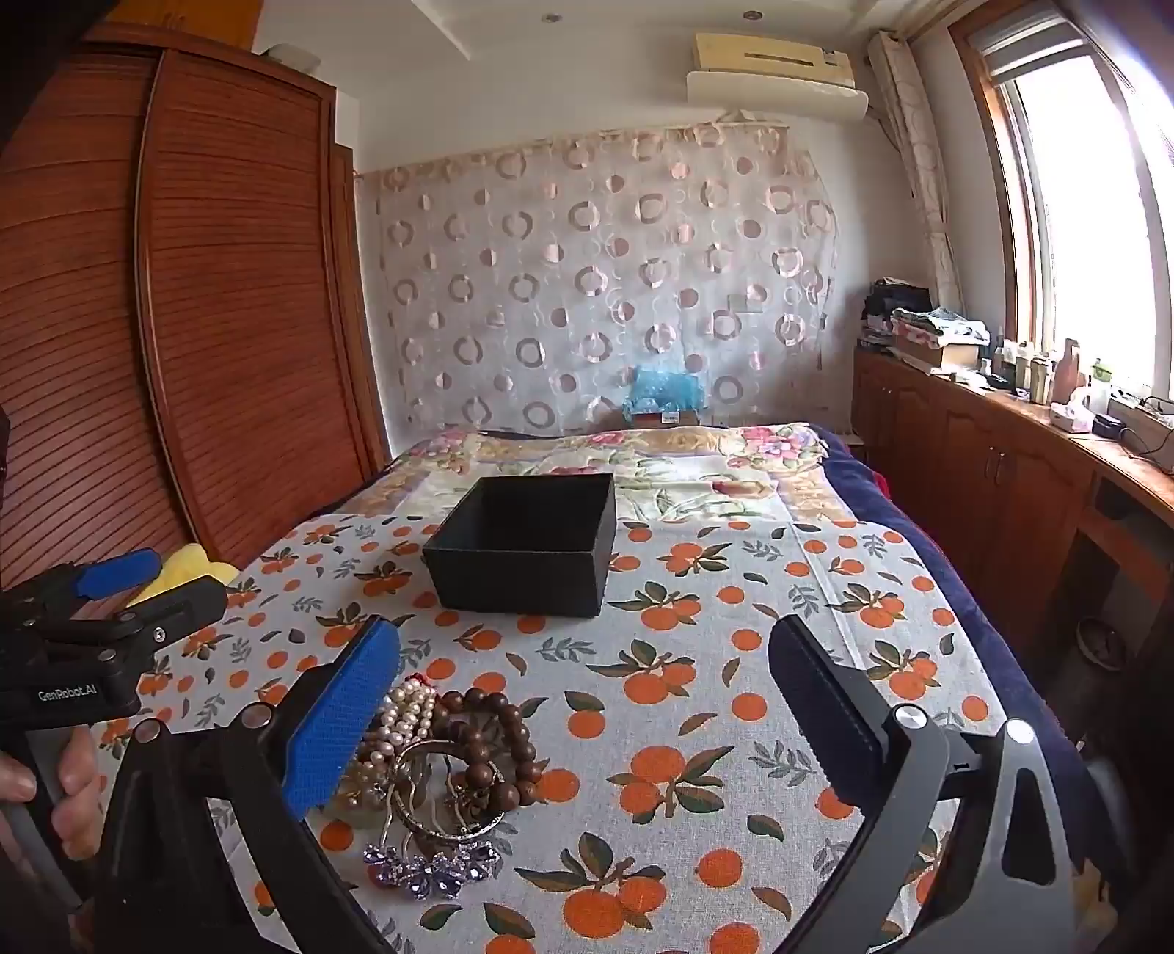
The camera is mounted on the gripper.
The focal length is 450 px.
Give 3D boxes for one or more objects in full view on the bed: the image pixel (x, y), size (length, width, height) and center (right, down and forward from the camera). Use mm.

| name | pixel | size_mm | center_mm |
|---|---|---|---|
| brown wooden bead bracelet | [503, 796] | [75, 42, 33] | [-49, 140, 198] |

